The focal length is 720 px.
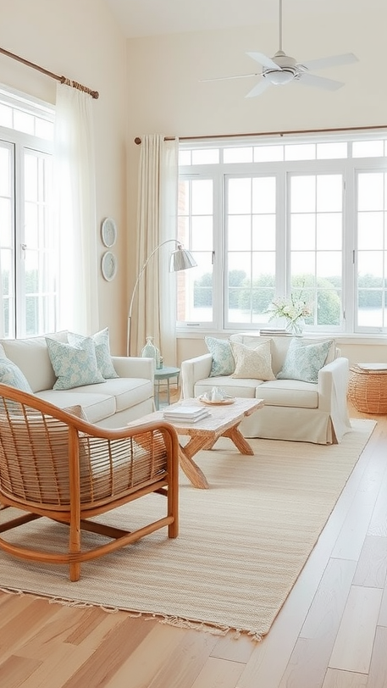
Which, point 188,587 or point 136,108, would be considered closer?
point 188,587

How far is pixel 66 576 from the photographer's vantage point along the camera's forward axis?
3051 mm

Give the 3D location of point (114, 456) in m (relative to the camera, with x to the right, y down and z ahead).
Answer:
(-0.34, 0.49, 3.15)

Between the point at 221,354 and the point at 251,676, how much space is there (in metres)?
3.85

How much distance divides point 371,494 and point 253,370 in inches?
72.0

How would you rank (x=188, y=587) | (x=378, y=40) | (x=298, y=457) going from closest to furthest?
(x=188, y=587) → (x=298, y=457) → (x=378, y=40)

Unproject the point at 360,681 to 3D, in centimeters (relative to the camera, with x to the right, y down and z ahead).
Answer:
(52, 104, 225)

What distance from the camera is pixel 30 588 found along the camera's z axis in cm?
293

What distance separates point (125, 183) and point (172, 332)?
68.0 inches

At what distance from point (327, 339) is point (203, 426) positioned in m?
2.02

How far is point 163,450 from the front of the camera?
3.42 meters

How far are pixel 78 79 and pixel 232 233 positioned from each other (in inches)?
88.1

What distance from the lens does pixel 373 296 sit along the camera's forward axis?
723 centimetres

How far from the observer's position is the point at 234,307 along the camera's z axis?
773 centimetres

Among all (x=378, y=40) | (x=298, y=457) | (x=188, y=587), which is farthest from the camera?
(x=378, y=40)

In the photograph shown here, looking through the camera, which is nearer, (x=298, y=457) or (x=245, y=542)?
(x=245, y=542)

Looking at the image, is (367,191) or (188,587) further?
(367,191)

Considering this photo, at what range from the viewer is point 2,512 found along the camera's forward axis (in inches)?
156

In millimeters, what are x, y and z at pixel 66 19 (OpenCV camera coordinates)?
(-1148, -2925, 6395)

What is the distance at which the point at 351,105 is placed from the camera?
22.9 feet

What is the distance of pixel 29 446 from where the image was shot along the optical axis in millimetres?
3001

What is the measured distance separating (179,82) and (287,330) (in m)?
2.89

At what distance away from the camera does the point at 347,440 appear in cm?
555
